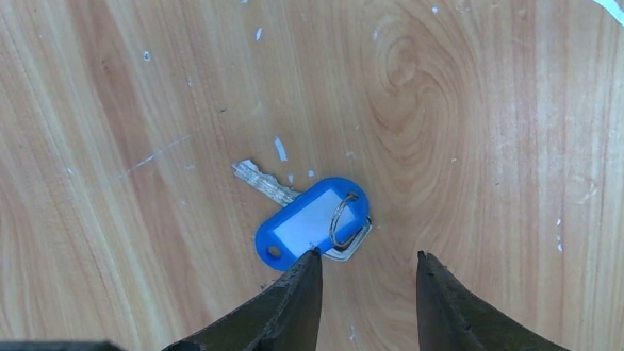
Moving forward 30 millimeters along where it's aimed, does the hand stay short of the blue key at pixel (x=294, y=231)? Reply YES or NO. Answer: NO
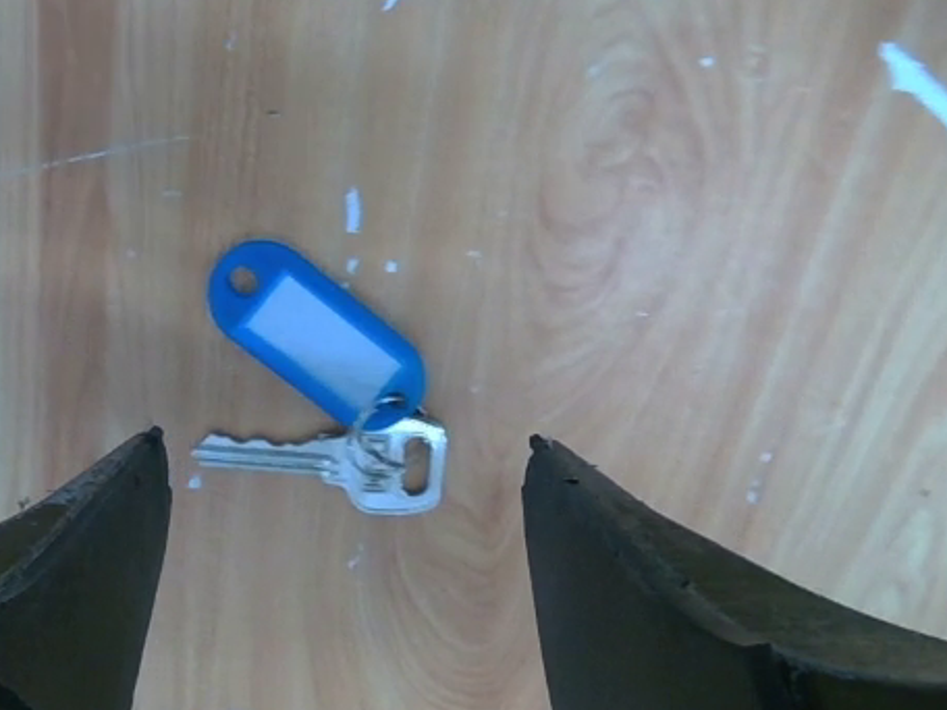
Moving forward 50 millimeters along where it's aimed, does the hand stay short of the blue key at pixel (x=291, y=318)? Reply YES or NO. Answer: NO
